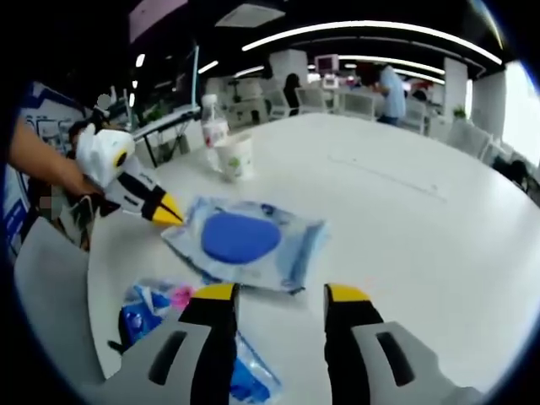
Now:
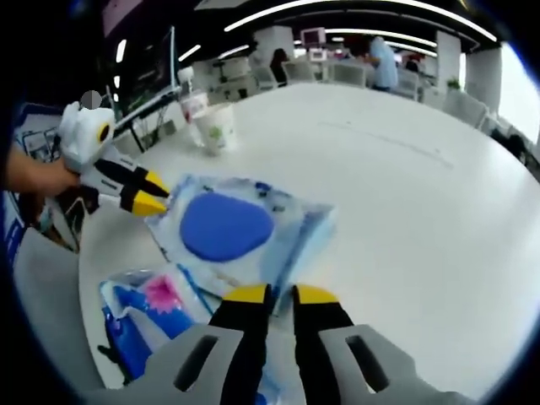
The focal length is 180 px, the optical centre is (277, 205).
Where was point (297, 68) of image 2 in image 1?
[309, 95]
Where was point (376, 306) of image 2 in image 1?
hidden
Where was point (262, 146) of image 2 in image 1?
[275, 178]
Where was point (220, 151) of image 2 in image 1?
[237, 179]
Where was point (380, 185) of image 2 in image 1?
[376, 221]
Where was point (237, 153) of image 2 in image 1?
[252, 183]
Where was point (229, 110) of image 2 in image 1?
[248, 143]
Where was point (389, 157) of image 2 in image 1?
[387, 195]
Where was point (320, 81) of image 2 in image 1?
[330, 110]
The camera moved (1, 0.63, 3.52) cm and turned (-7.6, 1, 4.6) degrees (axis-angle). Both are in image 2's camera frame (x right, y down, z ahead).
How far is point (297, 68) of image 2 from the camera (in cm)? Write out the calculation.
In image 1: (309, 95)
Lens distortion: too large to triangulate
Depth ~ 195.4 cm
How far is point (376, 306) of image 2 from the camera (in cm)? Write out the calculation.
In image 1: hidden, so can't triangulate
Depth ~ 10.2 cm
